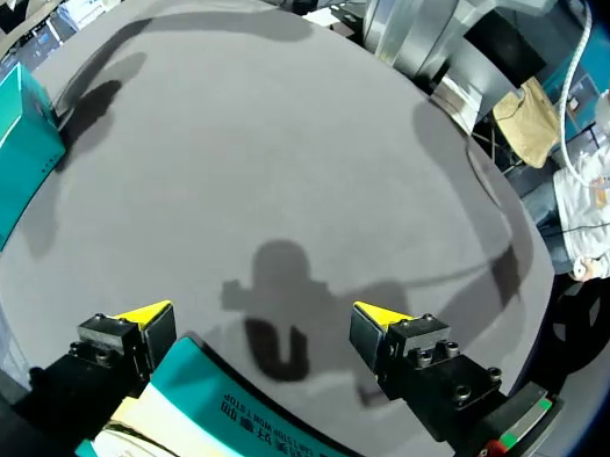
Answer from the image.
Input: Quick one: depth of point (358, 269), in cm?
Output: 32 cm
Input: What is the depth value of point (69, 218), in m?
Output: 0.26 m
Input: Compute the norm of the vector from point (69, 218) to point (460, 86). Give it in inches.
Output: 53 in
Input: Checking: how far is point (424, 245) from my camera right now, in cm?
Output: 34 cm
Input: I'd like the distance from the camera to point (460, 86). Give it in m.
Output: 0.78 m
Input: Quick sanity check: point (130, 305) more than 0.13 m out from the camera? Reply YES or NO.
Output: YES
